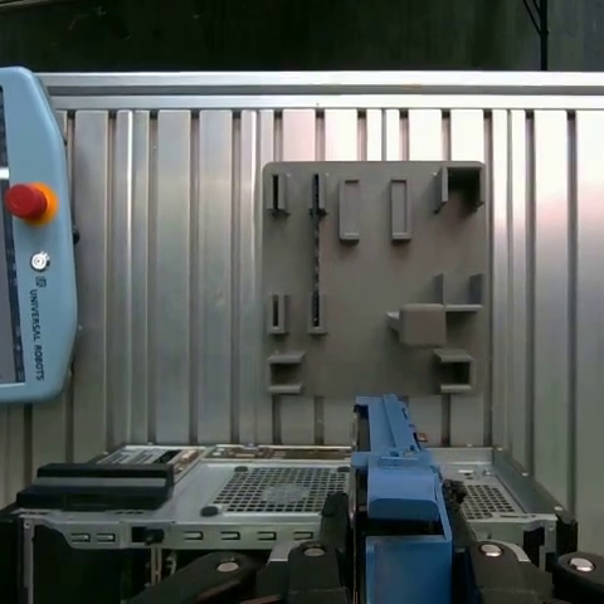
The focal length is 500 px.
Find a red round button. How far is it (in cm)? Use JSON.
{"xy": [24, 200], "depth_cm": 40.8}
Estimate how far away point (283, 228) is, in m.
0.458
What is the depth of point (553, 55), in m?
1.282
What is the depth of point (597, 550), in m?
0.467
